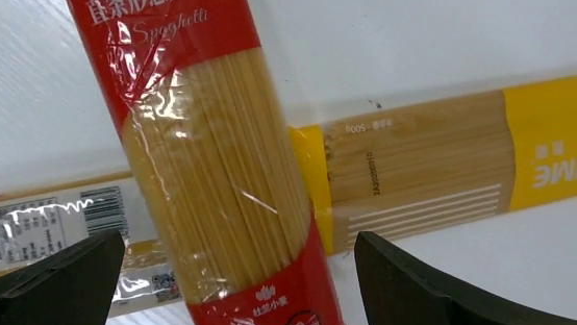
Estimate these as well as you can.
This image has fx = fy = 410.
* **fingertips to the red pack located at 158,6:** 11.2 cm
